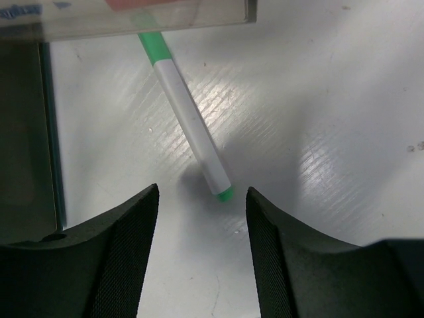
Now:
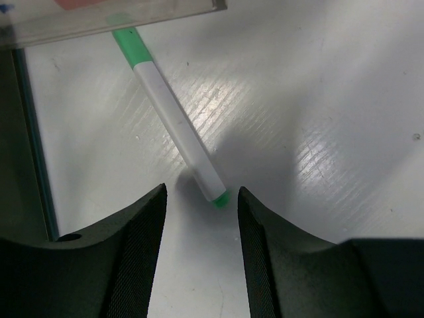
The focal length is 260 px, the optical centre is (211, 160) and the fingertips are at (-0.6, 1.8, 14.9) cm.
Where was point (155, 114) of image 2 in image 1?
[169, 109]
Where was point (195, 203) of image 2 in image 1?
[199, 195]
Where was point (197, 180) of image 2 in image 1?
[205, 173]
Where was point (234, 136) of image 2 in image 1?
[242, 135]
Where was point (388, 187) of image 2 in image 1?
[381, 193]
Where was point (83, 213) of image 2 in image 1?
[91, 198]
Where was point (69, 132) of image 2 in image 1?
[85, 120]
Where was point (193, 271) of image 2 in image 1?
[192, 261]
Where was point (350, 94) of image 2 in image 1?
[353, 105]
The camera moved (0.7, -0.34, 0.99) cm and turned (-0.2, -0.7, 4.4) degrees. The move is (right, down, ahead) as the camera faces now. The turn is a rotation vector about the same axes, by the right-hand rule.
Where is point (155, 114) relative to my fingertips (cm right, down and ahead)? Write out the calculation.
Match in image 1: (169, 109)
Lens distortion: small, but the parallax is too slight for a reliable depth
Depth by eye ≈ 15.7 cm
Right of the camera = (x - centre x) × depth / focal length = (155 - 211) × 15.7 / 260 = -3.4 cm
Down from the camera = (y - centre y) × depth / focal length = (114 - 160) × 15.7 / 260 = -2.8 cm
From the fingertips = (right, down, depth) - fingertips = (-3.4, -2.8, 15.7) - (-0.6, 1.8, 14.9) = (-2.8, -4.6, 0.8) cm
If I closed now, would that point be between the fingertips? no
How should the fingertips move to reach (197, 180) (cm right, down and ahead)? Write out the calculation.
Match in image 1: (205, 173)
Lens distortion: small
With the camera's turn undone = (205, 173) rotated by (0.2, 0.7, -4.4) degrees = (209, 172)
Disparity in x = 209 - 197 = 12 px
Pixels from centre = 209 - 211 = -2 px
Depth = (focal length × move right - pixels from centre × move ahead) / disparity = (260 × 0.7 - (-2) × 0.99) / 12 = (182 - (-1.98)) / 12 = 183.98 / 12 = 15.3 cm
Right of the camera = (x - centre x) × depth / focal length = (197 - 211) × 15.3 / 260 = -0.8 cm
Down from the camera = (y - centre y) × depth / focal length = (180 - 160) × 15.3 / 260 = 1.2 cm
From the fingertips = (right, down, depth) - fingertips = (-0.8, 1.2, 15.3) - (-0.6, 1.8, 14.9) = (-0.2, -0.6, 0.4) cm
If I closed now, would that point be between the fingertips? maybe
